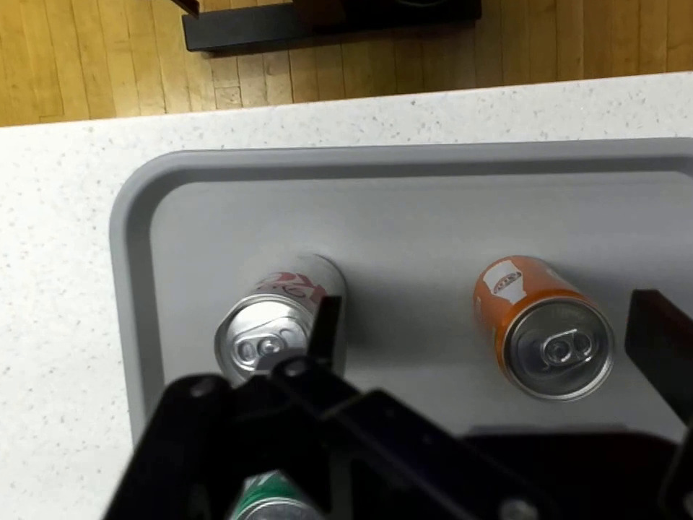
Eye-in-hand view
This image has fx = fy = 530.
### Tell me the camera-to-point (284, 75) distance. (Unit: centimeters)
117.9 centimetres

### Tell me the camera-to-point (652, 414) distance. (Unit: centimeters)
35.1 centimetres

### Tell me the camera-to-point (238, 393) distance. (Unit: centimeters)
11.4 centimetres

